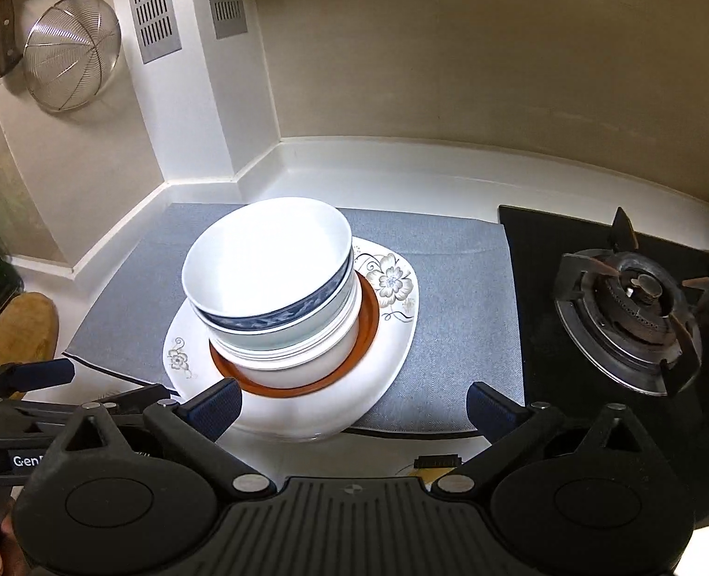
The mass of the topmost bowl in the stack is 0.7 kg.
Question: closest to cam between point 355,35 and the stove burner located at 632,310?
Answer: stove burner located at 632,310

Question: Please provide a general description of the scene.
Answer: The photo shows a kitchen counter on which bowls are stacked over a brown plate and a larger white floral plate, all resting on a grey-blue mat. A black stove with a burner is to the right, and a round strainer hangs at the upper left. Black gripper jaws extend into view along the lower edge.

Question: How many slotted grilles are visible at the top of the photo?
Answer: Two grilles

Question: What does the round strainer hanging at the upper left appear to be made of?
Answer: The strainer appears to be made of metal wire mesh.

Question: What's the distance from my viewpoint to point 461,56? In centimetres, please. Round it.
Answer: 39

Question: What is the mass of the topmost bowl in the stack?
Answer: The mass of the topmost bowl is 0.7 kg.

